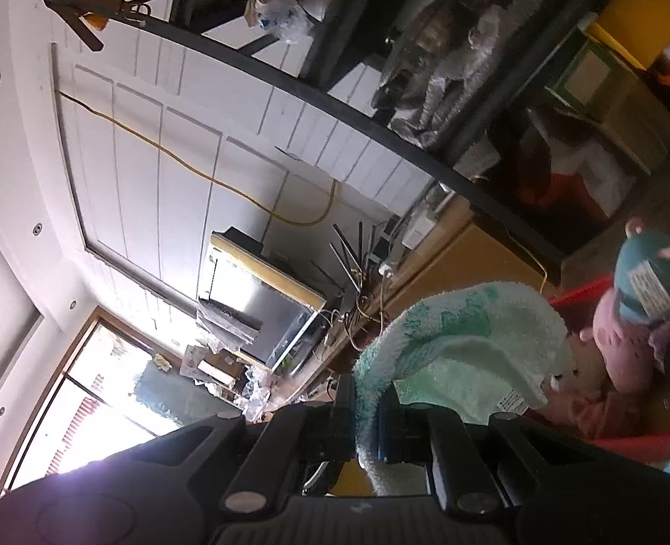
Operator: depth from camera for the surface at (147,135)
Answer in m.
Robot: 1.372 m
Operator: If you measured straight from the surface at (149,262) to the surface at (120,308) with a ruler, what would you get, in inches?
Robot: 46.2 in
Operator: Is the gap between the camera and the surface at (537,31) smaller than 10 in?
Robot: No
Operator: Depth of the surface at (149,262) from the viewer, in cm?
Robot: 212.8 cm
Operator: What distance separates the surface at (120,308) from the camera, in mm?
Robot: 2975 mm
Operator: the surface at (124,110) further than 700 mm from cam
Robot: Yes
